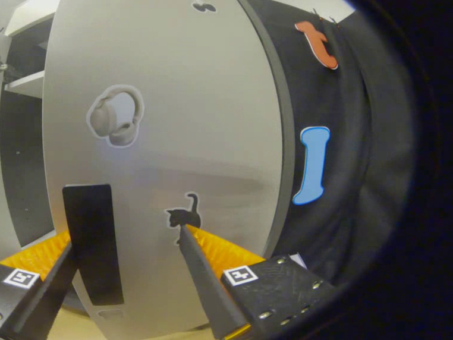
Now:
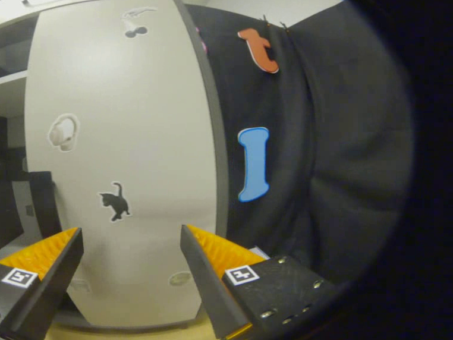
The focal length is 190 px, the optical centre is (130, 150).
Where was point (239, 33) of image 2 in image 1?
[296, 25]
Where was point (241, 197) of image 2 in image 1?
[296, 200]
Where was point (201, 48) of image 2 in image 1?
[265, 36]
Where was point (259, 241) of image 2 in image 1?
[300, 249]
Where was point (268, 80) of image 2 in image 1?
[329, 77]
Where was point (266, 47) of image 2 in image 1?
[323, 42]
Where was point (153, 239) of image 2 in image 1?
hidden
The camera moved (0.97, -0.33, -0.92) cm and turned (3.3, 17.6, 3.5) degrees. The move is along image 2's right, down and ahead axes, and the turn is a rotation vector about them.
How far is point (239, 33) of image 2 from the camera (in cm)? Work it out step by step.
Match in image 1: (296, 25)
Lens distortion: too large to triangulate
Depth: about 55.0 cm
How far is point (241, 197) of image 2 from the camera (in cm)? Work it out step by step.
Match in image 1: (296, 200)
Lens distortion: too large to triangulate
Depth: about 56.9 cm
